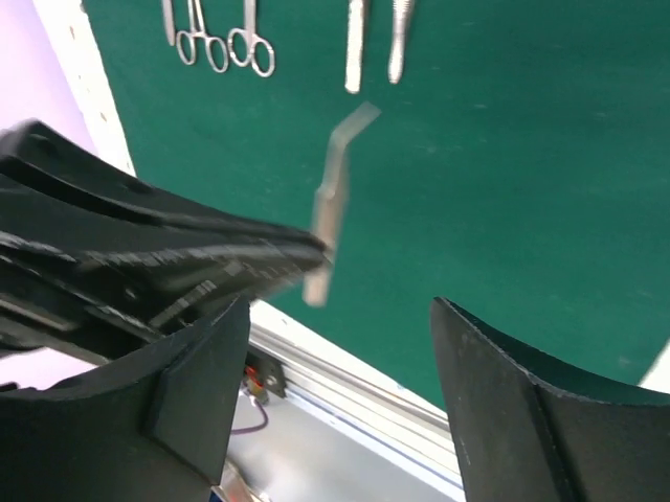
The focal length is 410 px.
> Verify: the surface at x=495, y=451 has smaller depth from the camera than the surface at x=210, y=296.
Yep.
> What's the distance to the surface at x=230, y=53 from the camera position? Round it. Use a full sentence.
From the look of it, the surface at x=230, y=53 is 34 cm from the camera.
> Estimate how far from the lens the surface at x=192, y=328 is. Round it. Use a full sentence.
The surface at x=192, y=328 lies at roughly 11 cm from the camera.
